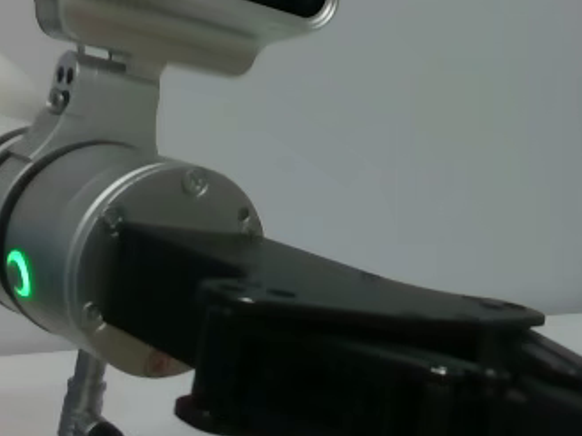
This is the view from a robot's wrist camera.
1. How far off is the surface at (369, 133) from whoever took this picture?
~78.0 centimeters
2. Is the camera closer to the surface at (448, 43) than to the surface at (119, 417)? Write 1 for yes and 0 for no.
0
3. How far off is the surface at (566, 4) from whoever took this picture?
~79.8 centimeters
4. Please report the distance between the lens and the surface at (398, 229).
~80.2 centimeters
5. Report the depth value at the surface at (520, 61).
~79.9 centimeters
